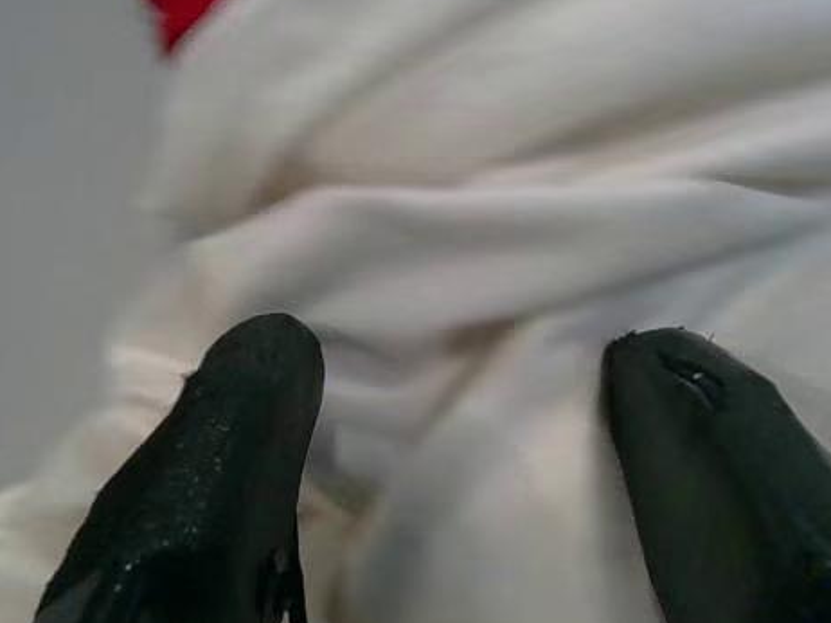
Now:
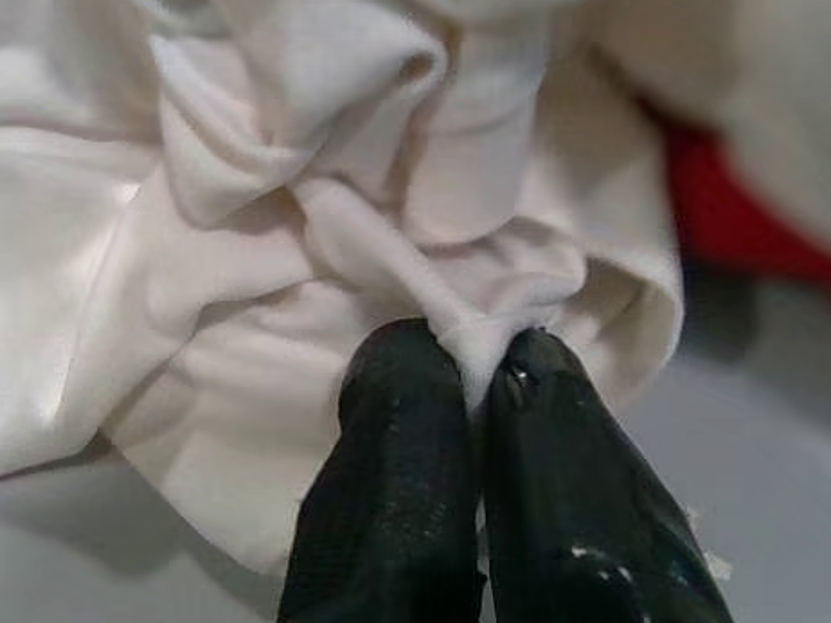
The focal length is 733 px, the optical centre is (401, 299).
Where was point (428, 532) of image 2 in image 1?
on the gripper
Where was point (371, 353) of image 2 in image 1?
on the gripper
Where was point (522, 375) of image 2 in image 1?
on the gripper
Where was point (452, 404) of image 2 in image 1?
on the gripper
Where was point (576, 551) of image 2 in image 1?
on the gripper
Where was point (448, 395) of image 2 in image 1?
on the gripper
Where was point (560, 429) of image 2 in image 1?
on the gripper
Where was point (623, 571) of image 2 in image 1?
on the gripper
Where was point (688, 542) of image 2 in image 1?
on the gripper
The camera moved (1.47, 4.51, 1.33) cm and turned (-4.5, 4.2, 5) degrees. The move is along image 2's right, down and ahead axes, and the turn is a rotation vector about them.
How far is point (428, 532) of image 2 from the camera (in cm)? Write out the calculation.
Match in image 1: it moves with the camera, so can't triangulate
Estimated depth: about 6.1 cm
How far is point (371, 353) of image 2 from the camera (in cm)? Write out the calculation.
Match in image 1: it moves with the camera, so can't triangulate
Estimated depth: about 8.1 cm
